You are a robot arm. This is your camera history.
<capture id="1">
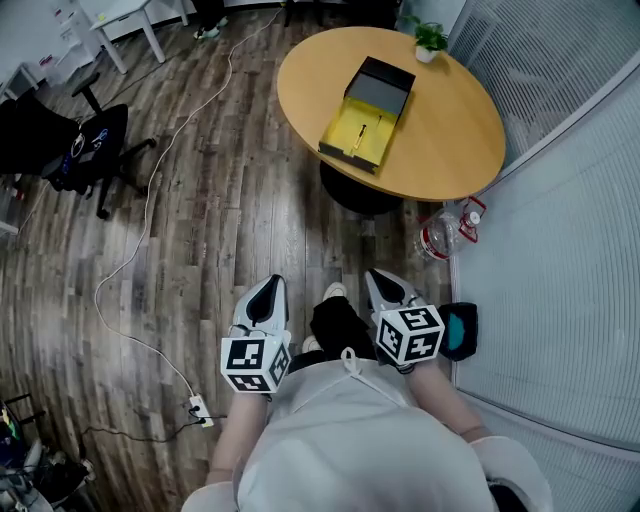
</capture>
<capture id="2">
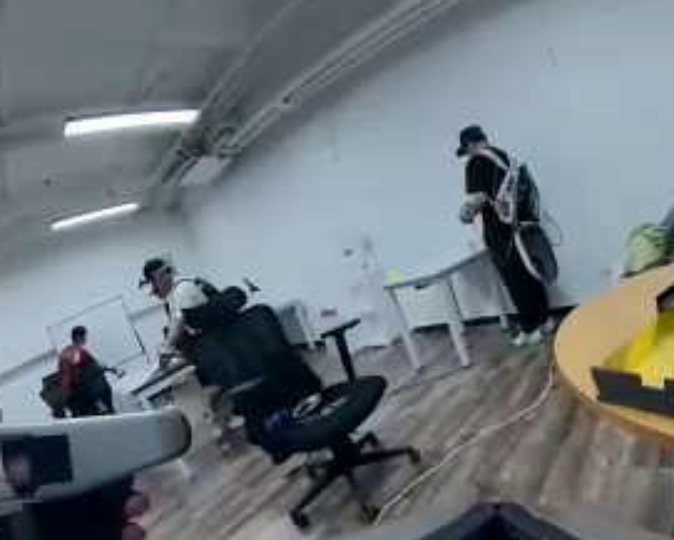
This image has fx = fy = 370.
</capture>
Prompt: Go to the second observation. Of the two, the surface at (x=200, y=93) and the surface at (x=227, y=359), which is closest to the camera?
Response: Going with the surface at (x=227, y=359).

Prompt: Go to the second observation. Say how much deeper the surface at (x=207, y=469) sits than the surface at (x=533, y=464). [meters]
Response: My estimate is 1.51 m.

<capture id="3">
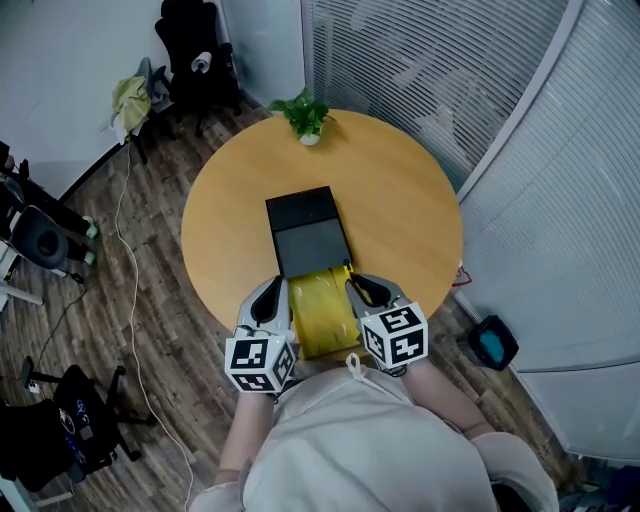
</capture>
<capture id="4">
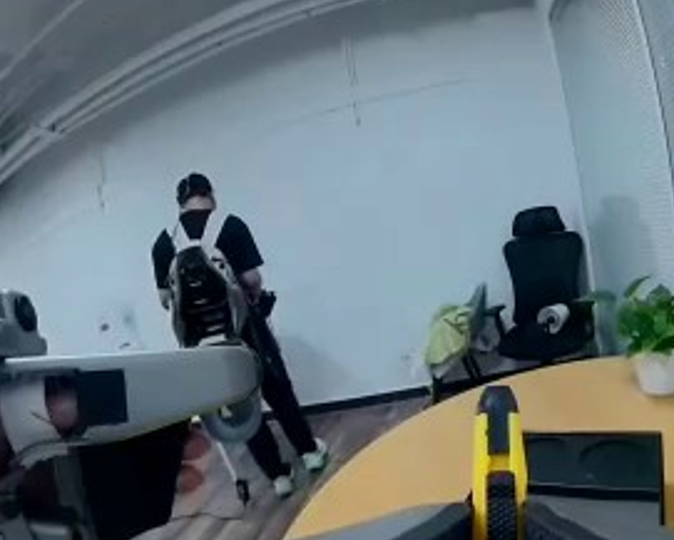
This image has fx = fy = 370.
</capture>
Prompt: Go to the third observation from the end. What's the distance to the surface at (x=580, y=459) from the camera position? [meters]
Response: The depth is 1.14 m.

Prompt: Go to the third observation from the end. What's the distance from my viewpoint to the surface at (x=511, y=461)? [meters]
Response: 1.36 m from the camera.

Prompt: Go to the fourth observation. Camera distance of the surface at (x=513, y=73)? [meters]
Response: It's roughly 2.20 m from the lens.

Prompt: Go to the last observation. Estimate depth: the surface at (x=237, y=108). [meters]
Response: Roughly 3.00 m.

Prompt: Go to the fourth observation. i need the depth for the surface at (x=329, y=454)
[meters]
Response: About 2.23 m from the camera.

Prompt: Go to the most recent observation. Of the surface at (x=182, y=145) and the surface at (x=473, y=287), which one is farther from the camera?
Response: the surface at (x=182, y=145)

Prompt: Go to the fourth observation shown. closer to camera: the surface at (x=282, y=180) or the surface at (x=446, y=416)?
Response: The nearer one is the surface at (x=446, y=416).

